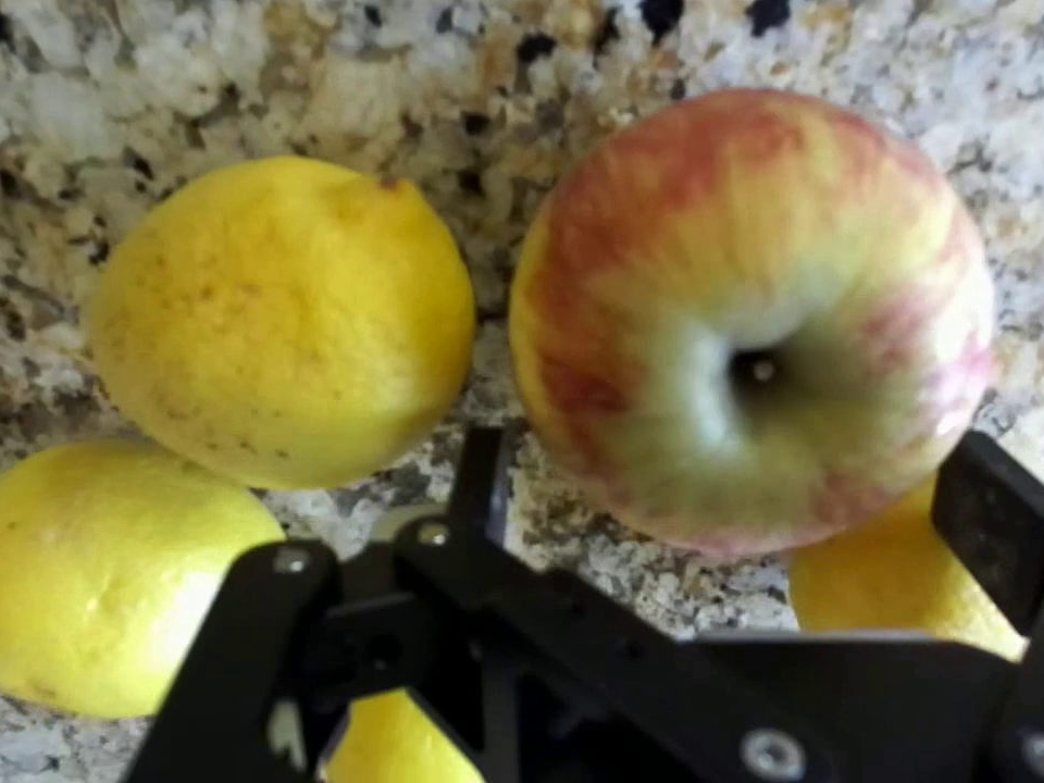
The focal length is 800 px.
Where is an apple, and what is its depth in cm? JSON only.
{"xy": [752, 325], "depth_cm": 12.2}
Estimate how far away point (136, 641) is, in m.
0.159
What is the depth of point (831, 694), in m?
0.088
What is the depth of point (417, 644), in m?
0.116
